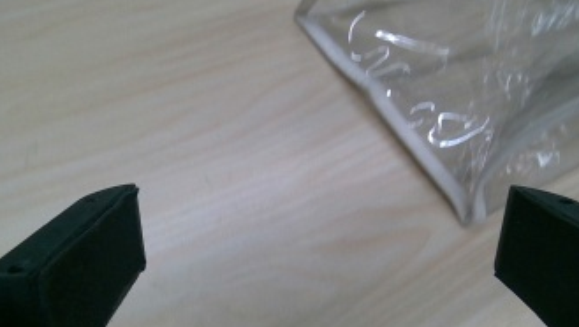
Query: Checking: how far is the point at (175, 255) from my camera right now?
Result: Maybe 197 mm.
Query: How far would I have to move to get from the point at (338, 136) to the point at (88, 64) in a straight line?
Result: Estimated: 181 mm.
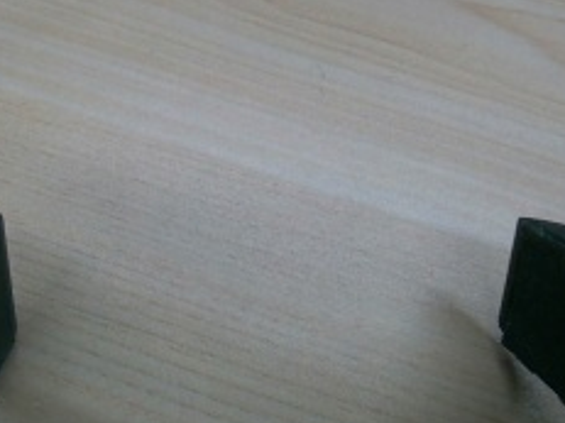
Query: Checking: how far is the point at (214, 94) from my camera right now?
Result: Maybe 126 mm.
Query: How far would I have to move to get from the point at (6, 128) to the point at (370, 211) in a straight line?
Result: Estimated: 84 mm.
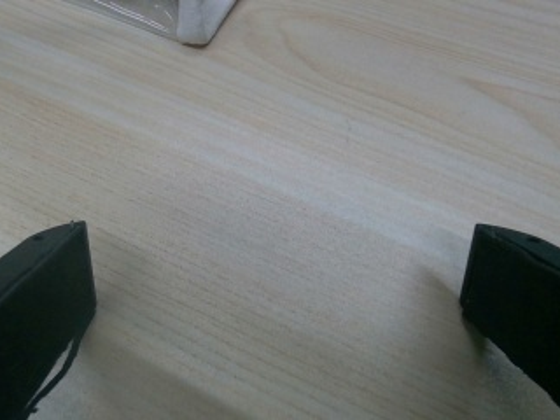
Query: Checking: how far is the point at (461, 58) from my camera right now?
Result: Maybe 147 mm.
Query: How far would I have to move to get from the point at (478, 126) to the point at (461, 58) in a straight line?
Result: Estimated: 32 mm.
